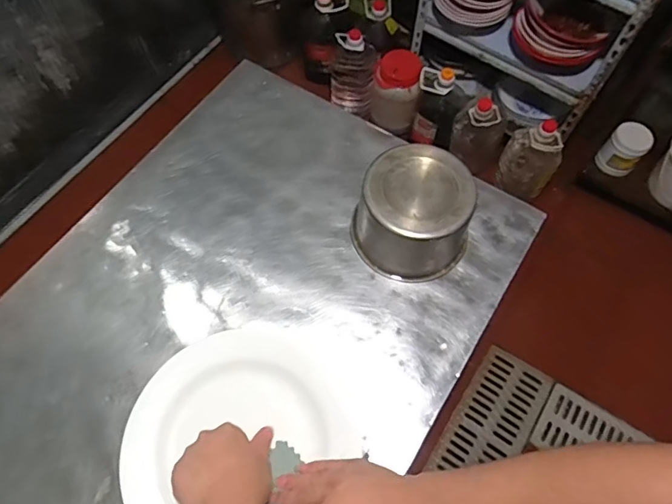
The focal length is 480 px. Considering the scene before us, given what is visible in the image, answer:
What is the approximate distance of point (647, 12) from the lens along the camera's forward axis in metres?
1.158

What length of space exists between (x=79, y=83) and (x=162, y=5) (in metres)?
0.448

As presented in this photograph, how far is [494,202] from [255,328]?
419mm

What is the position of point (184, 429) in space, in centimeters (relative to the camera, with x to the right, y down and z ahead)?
(-18.4, 21.5, 58.5)

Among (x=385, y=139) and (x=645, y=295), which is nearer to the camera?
(x=385, y=139)

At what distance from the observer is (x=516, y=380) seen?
1.473 meters

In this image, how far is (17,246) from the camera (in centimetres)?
182.5

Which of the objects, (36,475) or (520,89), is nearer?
(36,475)

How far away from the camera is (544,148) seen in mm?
1483

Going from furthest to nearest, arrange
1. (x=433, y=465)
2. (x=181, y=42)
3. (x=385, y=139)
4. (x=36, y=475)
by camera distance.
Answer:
(x=181, y=42), (x=433, y=465), (x=385, y=139), (x=36, y=475)

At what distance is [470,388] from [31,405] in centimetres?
117.9

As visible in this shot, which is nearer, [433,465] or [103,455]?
[103,455]

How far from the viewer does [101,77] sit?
1804mm

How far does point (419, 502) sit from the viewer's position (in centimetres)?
45.2

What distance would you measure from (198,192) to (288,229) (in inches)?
6.52

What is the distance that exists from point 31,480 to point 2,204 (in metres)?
1.492

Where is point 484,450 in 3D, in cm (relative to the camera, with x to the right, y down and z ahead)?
(42.6, 57.3, 138.7)

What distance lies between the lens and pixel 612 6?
1.177 meters

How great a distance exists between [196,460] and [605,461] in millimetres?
366

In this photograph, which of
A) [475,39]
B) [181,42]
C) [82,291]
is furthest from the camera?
[181,42]

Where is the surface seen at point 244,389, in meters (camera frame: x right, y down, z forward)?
(-0.116, 0.174, 0.611)

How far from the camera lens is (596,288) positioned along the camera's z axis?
6.045 ft

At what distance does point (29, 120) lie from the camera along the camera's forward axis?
5.387 ft
